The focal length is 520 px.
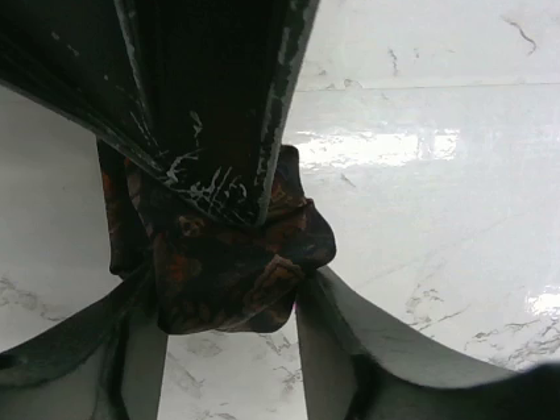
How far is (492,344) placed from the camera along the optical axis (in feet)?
0.61

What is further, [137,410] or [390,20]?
[390,20]

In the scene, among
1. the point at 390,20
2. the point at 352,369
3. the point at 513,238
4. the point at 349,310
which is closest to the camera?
the point at 352,369

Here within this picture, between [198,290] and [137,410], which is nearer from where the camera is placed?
[137,410]

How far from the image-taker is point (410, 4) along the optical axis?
0.447ft

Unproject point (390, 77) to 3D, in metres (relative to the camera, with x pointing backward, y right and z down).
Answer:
(-0.143, 0.030, -0.036)

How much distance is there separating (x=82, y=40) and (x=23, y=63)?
1.2cm

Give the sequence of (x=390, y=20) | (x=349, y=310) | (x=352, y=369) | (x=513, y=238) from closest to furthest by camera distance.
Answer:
(x=352, y=369) < (x=349, y=310) < (x=390, y=20) < (x=513, y=238)

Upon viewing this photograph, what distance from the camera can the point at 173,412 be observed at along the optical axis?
175mm

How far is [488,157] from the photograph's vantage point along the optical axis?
157mm

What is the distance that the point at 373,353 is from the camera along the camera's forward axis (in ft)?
0.26

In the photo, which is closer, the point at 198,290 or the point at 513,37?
the point at 198,290

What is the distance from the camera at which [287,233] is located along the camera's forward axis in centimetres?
11.9

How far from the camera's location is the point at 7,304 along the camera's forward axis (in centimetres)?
15.0

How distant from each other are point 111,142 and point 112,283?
6.9cm

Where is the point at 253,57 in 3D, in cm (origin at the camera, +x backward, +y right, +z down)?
(-7.7, -0.4, -2.3)

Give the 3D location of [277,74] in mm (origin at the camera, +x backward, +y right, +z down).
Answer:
(-73, 0, -19)

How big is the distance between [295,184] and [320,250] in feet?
0.06

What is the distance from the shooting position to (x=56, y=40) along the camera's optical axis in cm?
8.0

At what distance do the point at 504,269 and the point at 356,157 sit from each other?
2.57 inches

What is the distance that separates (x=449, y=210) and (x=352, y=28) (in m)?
0.06

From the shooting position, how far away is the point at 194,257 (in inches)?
4.48

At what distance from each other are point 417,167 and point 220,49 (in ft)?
0.30
